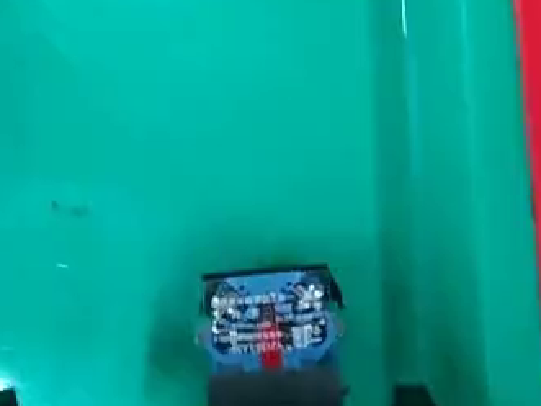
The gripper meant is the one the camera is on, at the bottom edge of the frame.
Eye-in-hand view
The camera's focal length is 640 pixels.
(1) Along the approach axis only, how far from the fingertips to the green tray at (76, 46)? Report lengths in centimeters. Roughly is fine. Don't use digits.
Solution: seven centimetres
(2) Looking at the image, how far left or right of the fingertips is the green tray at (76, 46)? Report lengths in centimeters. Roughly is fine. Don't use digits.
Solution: left: five centimetres
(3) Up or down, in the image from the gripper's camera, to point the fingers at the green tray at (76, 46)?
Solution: up
